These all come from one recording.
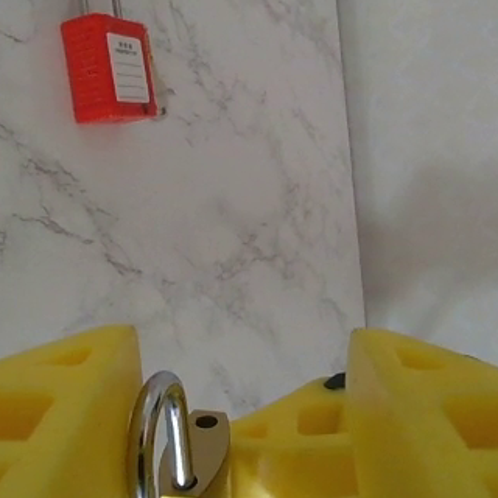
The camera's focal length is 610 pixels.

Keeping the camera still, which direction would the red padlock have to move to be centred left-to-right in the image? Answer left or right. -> Right.
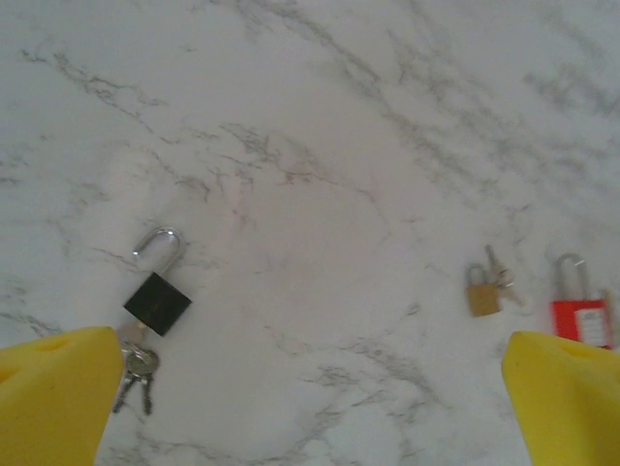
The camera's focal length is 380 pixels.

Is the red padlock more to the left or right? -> Right.
